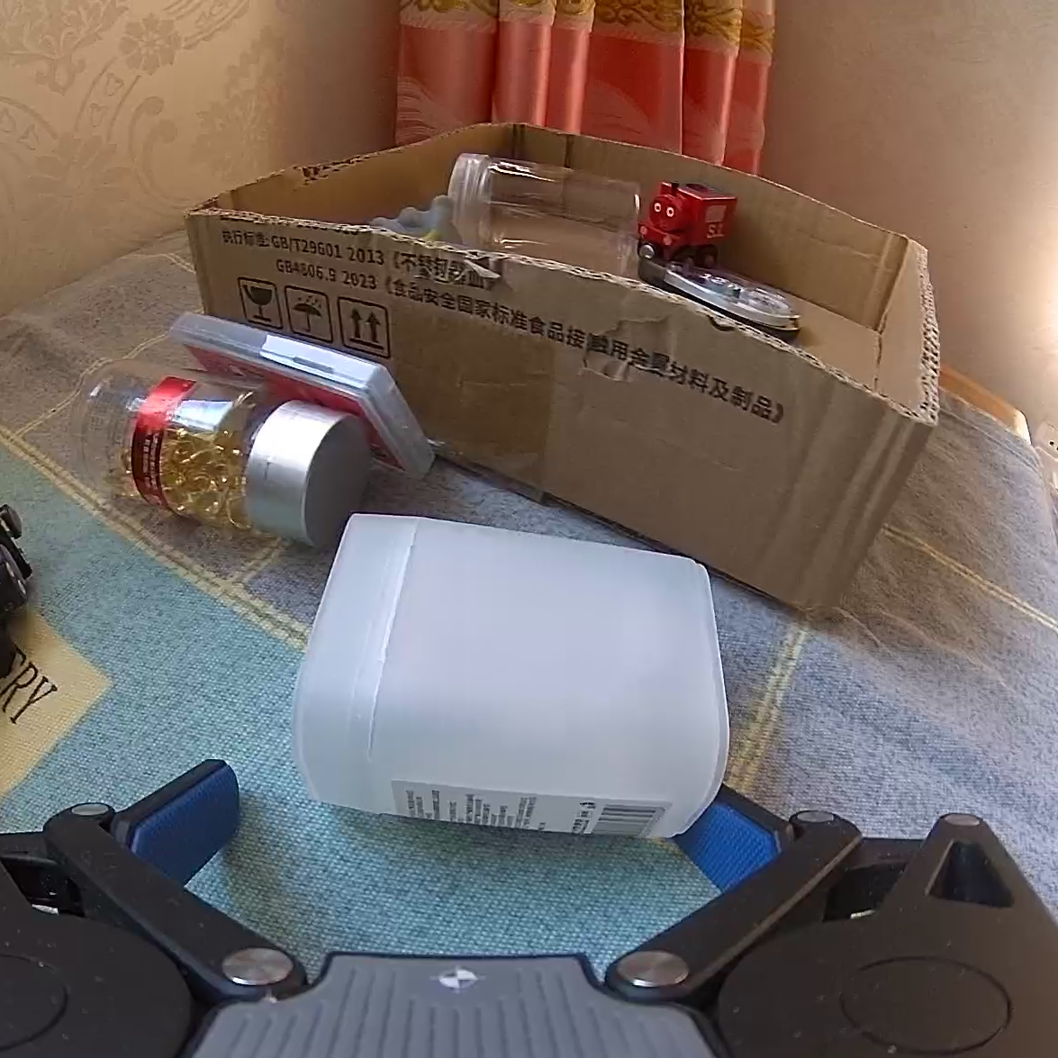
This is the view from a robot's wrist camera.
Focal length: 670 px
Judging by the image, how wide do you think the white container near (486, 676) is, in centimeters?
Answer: 7.2
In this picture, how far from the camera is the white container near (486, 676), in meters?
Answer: 0.110
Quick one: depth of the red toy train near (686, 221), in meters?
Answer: 0.280
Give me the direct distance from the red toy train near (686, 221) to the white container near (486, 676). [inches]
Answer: 11.4
